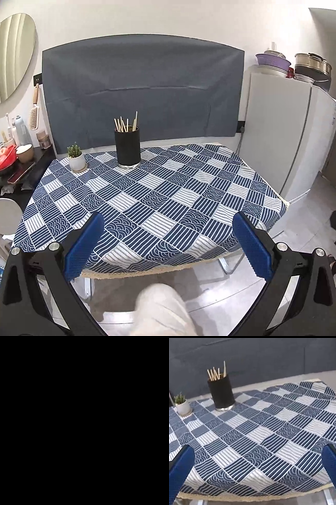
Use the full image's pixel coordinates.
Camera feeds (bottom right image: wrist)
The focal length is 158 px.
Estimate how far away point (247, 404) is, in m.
0.79
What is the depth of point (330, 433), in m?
0.48
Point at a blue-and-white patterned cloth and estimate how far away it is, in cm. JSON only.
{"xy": [269, 434], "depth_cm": 55.6}
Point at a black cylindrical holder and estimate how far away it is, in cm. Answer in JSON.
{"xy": [221, 393], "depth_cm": 74.0}
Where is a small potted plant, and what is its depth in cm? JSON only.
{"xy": [182, 403], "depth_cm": 78.0}
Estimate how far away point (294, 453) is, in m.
0.45
